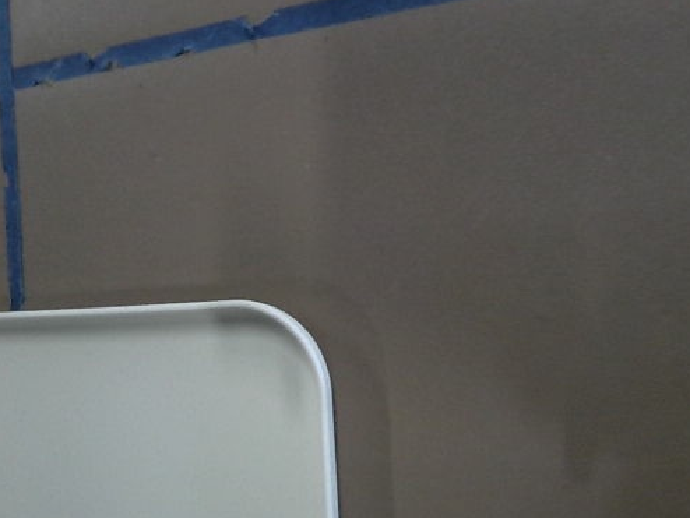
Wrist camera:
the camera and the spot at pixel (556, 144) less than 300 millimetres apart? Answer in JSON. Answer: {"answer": true}
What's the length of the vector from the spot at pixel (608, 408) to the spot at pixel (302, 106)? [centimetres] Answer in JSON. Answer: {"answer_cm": 15.1}
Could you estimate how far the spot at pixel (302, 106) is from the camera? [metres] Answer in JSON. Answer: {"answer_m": 0.244}
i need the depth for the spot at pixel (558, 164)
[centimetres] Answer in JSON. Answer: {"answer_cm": 20.8}
